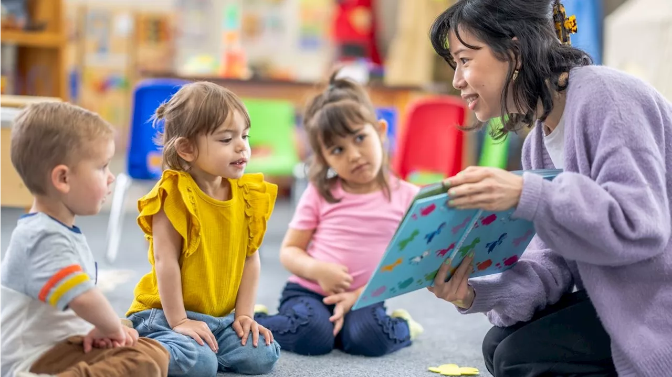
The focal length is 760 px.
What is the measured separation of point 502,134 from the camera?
1.33m

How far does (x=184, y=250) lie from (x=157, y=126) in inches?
10.9

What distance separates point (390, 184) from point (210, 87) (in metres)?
0.60

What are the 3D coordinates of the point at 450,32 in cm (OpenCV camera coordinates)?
(19, -26, 124)

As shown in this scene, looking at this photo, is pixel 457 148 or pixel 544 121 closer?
pixel 544 121

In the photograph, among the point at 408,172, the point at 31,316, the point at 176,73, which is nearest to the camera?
the point at 31,316

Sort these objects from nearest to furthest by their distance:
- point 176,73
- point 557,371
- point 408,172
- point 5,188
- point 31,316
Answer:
1. point 31,316
2. point 557,371
3. point 5,188
4. point 408,172
5. point 176,73

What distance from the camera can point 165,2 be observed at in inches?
180

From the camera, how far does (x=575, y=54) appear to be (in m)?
1.19

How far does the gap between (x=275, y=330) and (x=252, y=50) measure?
9.55 ft

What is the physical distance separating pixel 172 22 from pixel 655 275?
3.83 metres

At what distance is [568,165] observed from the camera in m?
1.13

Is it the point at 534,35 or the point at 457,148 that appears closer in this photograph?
the point at 534,35

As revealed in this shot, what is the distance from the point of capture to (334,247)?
1677mm

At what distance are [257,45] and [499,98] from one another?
10.5 ft

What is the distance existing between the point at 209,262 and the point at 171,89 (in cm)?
118

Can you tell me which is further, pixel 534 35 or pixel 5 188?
pixel 5 188

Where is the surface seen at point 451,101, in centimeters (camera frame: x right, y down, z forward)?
(41, -31, 270)

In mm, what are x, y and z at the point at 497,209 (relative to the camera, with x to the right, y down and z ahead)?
(221, 29, 1033)

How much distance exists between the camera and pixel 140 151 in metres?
2.41

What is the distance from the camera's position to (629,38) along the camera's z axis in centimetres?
324

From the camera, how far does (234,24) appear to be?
151 inches

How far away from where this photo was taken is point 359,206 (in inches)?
67.6
